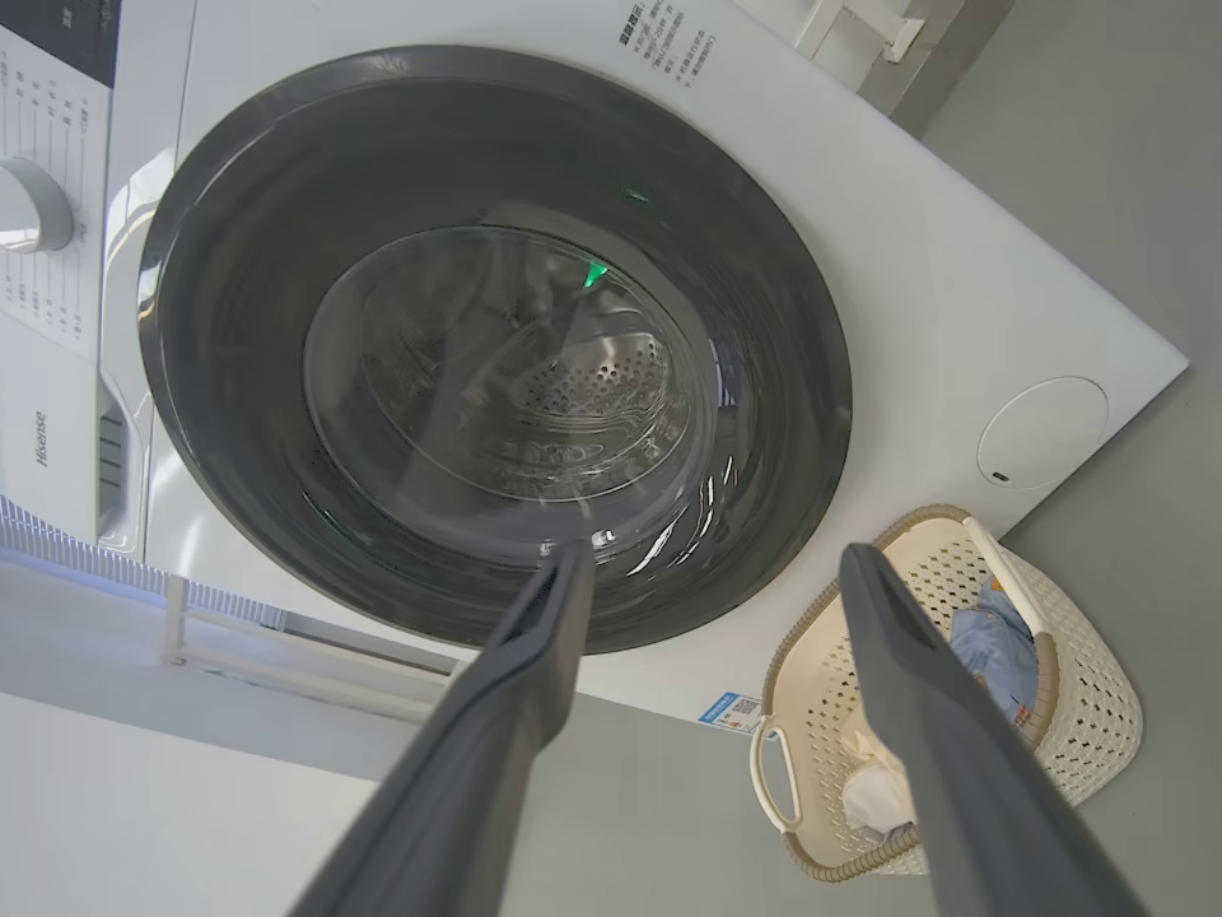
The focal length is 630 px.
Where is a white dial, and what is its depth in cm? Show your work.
Pixel: (18, 205)
Endpoints: (18, 158), (24, 252)
Size in pixels = √((24 - 18)² + (252 - 158)²) = 94 px
True size ≈ 5.1 cm
Distance from the camera = focal length × true size / size in pixels = 630 × 5.1 / 94 = 34.2 cm
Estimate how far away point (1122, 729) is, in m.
0.402
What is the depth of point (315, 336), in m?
0.425
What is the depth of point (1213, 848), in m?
0.368
